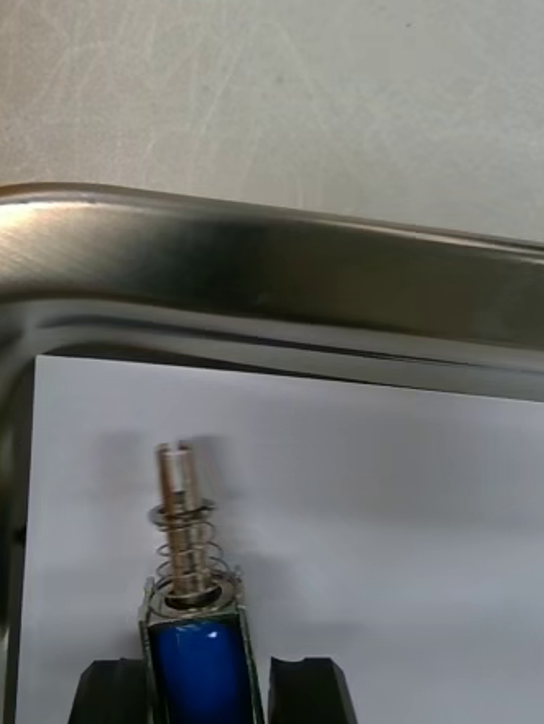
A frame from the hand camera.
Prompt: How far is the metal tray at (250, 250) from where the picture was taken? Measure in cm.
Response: 6.9 centimetres or so.

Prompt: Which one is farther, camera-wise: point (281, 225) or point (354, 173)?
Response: Point (354, 173) is farther.

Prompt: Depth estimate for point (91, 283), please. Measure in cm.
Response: 6.7 centimetres.

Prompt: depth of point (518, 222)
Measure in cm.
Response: 10.6 centimetres.

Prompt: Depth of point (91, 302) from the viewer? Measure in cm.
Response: 6.8 centimetres, roughly.

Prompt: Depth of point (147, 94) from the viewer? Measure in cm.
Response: Roughly 9.2 centimetres from the viewpoint.

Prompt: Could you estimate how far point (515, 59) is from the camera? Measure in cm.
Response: It's 10.1 centimetres away.

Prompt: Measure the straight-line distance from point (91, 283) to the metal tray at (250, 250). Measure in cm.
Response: My estimate is 1.7 centimetres.

